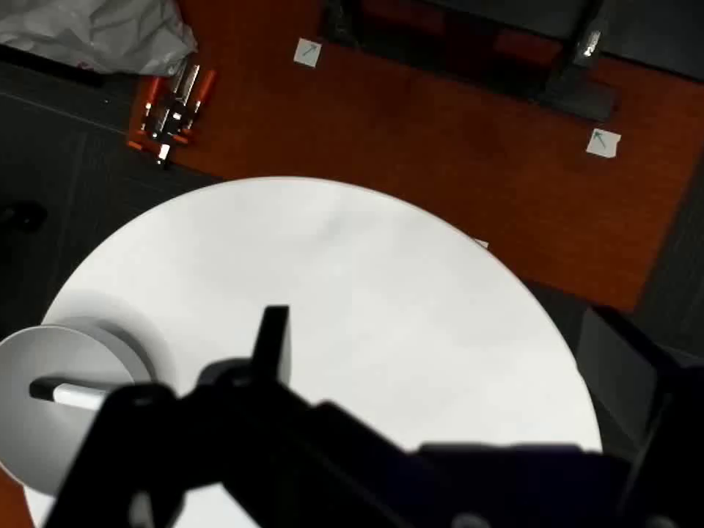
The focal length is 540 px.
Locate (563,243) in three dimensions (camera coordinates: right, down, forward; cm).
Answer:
(48.9, -4.7, 126.6)

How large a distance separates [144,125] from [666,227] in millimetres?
1251

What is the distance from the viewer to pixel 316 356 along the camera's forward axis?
20.53 inches

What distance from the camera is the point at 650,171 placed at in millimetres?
1223

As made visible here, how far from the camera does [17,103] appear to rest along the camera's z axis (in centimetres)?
138.4

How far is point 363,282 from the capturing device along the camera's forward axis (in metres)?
0.51

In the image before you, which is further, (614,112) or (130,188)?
(130,188)

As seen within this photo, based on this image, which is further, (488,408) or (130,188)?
(130,188)

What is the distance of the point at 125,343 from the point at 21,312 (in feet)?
3.90

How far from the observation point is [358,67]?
125.1 centimetres

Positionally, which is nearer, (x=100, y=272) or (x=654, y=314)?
(x=100, y=272)

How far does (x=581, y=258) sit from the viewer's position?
4.159ft

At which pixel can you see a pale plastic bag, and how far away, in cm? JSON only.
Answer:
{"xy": [94, 33], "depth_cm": 101.2}

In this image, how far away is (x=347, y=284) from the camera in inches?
19.97

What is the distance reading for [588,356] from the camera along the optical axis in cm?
15.8

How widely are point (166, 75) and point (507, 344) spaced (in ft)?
3.48

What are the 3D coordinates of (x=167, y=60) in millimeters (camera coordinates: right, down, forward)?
(-411, -454, 1187)

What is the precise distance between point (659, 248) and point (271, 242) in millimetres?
1070
